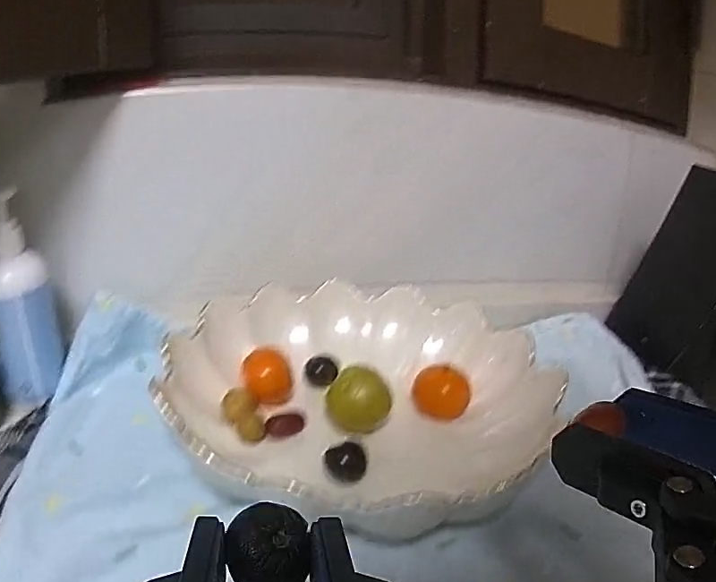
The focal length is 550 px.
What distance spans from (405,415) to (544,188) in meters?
0.292

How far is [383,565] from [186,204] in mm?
323

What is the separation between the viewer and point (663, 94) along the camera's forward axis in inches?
25.20

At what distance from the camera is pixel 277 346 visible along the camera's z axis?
0.464 m

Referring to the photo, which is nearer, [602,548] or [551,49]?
[602,548]

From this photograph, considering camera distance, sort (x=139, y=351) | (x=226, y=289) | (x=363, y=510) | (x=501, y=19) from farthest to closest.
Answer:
(x=501, y=19), (x=226, y=289), (x=139, y=351), (x=363, y=510)

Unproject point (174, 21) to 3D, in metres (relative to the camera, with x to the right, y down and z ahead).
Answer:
(-0.179, -0.297, 0.517)

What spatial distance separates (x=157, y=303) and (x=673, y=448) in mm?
428

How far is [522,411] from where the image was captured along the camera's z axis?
38.5 cm

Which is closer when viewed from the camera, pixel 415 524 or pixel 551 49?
pixel 415 524

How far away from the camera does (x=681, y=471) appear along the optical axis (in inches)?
4.60

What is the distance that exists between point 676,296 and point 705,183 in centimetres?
12.2

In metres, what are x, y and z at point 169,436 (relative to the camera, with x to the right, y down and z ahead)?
(-0.139, 0.106, 0.380)

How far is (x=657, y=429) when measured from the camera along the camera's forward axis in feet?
0.510

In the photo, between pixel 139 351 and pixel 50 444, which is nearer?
pixel 50 444

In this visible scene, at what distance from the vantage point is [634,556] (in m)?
0.301

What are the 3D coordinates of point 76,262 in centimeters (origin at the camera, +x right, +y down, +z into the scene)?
(-23.9, -3.1, 43.1)

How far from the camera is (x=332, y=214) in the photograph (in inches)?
19.44

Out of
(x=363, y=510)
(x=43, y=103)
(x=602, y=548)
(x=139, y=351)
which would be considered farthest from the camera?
(x=139, y=351)

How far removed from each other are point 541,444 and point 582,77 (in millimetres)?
475

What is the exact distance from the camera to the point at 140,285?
459mm

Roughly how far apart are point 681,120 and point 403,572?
71.2cm

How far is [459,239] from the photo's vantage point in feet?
1.789
